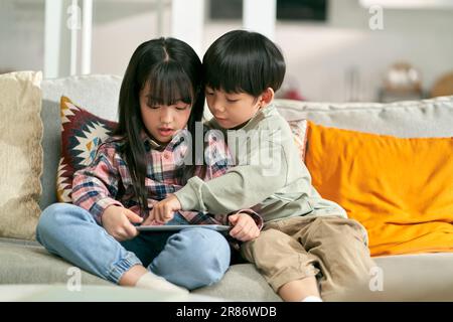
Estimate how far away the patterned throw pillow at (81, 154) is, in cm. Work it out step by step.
Endpoints: (101, 117), (58, 201)
True span ~ 20.0 cm
Apparent span = sqrt((101 - 58)**2 + (201 - 117)**2) = 94 px
Focal length ~ 1310 px
Depth = focal length * true span / apparent span = 1310 * 20.0 / 94 = 278.7 cm
